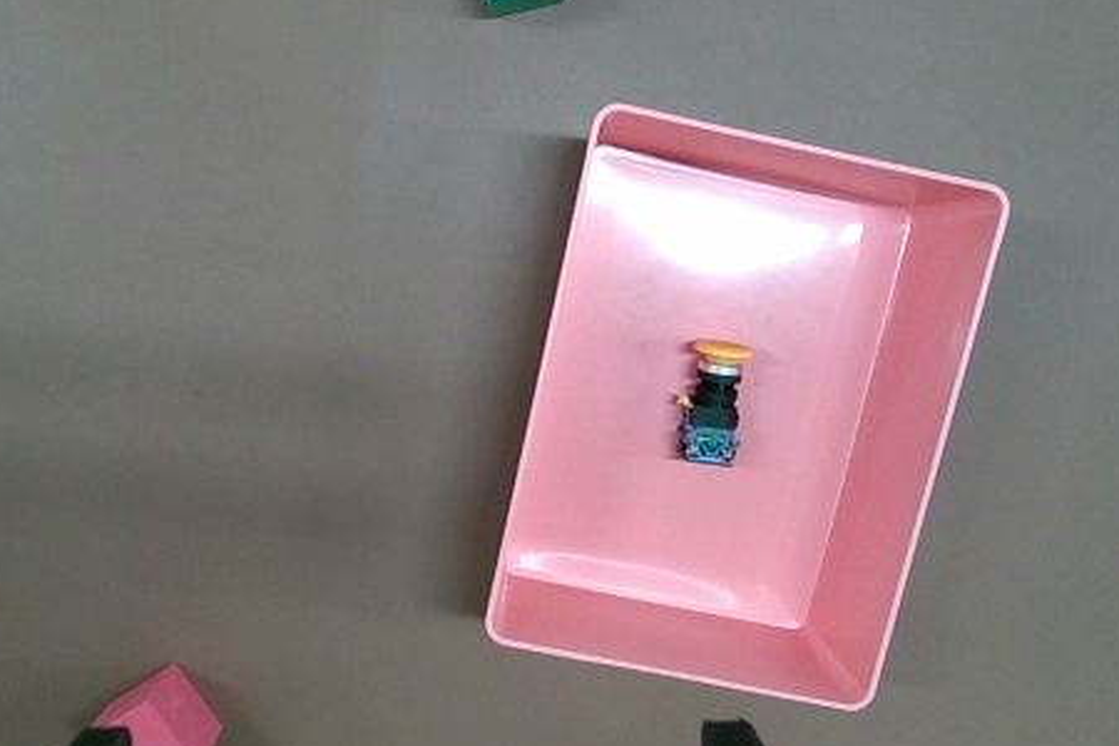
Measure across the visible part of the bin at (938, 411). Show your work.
Physical size ≈ 25.6 cm
Edge pixels: (537, 369), (938, 457)
Size in pixels = √((938 − 537)² + (457 − 369)²) = 411 px
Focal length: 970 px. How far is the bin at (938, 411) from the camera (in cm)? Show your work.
Distance = focal length × physical size / size in pixels = 970 × 25.6 / 411 = 60.4 cm
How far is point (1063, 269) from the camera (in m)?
0.643
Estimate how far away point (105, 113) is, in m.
0.632
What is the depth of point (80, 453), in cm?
66.7
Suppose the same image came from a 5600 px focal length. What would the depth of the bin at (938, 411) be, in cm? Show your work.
Distance = focal length × physical size / size in pixels = 5600 × 25.6 / 411 = 348.8 cm
